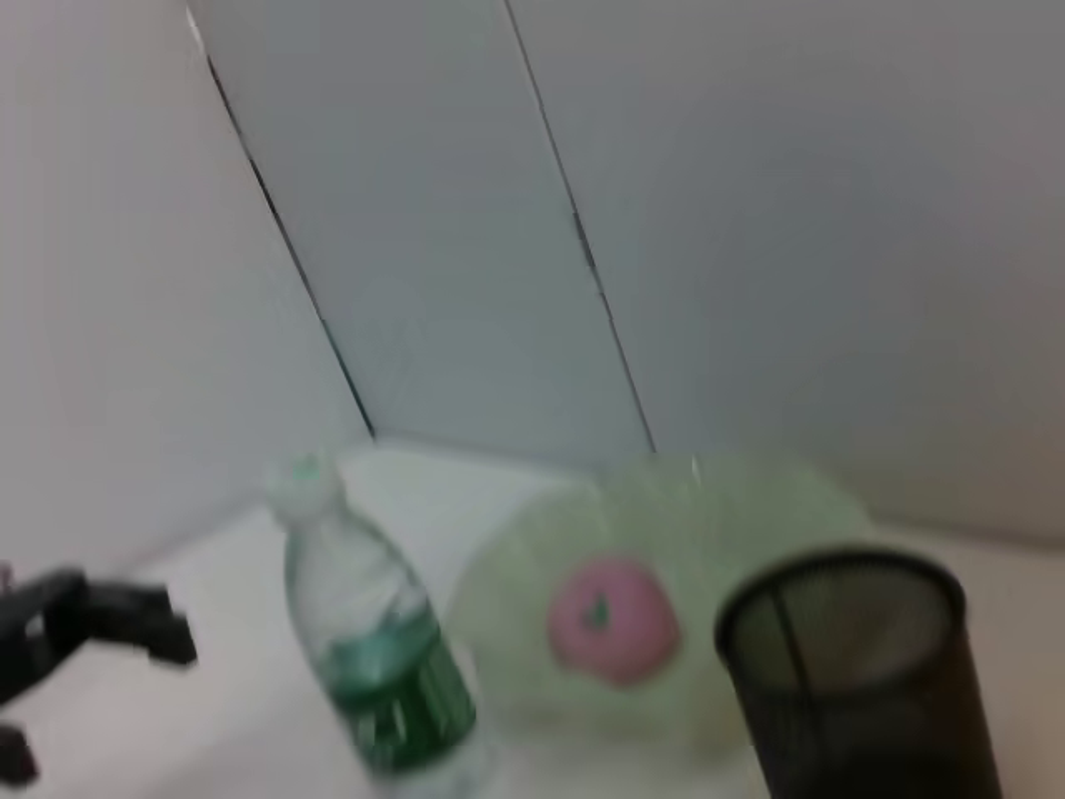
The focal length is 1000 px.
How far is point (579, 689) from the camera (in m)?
0.485
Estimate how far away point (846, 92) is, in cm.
46.4
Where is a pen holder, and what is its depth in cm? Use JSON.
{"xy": [857, 668], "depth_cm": 38.7}
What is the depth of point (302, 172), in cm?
85.1
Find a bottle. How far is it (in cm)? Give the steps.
Location: (375, 668)
Endpoints: (312, 663), (431, 604)
Apparent span = sqrt((431 - 312)^2 + (663 - 604)^2) = 133 px
Real span ≈ 5.7 cm
Depth = focal length * real span / apparent span = 1000 * 5.7 / 133 = 42.9 cm
